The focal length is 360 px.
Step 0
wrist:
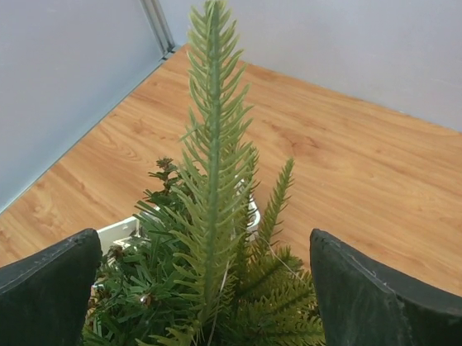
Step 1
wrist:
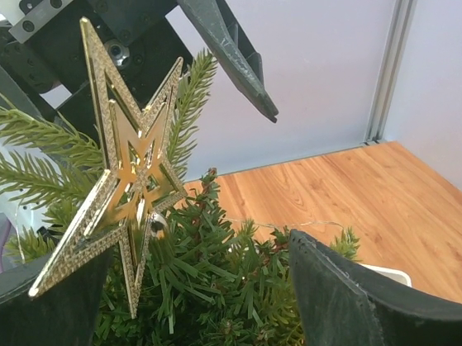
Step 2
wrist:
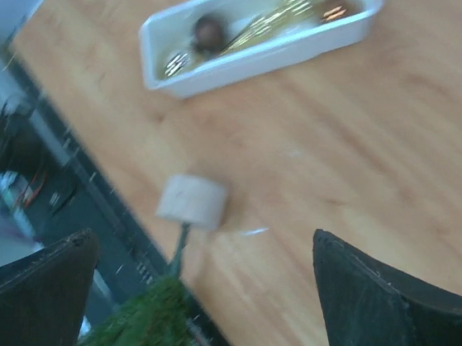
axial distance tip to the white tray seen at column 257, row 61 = 30.9 centimetres
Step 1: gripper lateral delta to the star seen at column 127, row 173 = 1.9 centimetres to the left
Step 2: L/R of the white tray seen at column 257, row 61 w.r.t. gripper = right
